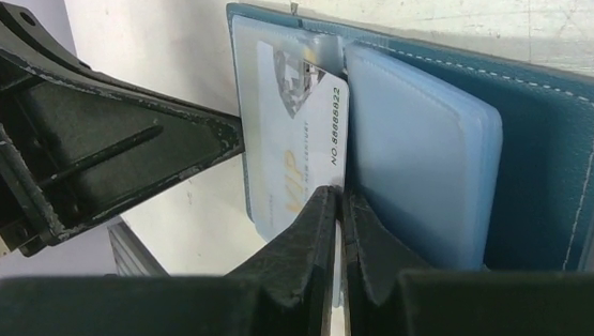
Prompt: camera to the surface at (393, 189) distance pls
A) 12.0 centimeters B) 6.1 centimeters C) 23.7 centimeters D) 3.1 centimeters
Response: A

Prompt: How far apart are the surface at (268, 278) and the surface at (245, 43) in real space, point to point?
A) 4.8 centimeters B) 7.7 centimeters C) 12.3 centimeters D) 3.0 centimeters
Response: C

Prompt: Is the surface at (477, 230) or the surface at (245, 43) the nearer one?
A) the surface at (477, 230) B) the surface at (245, 43)
Response: A

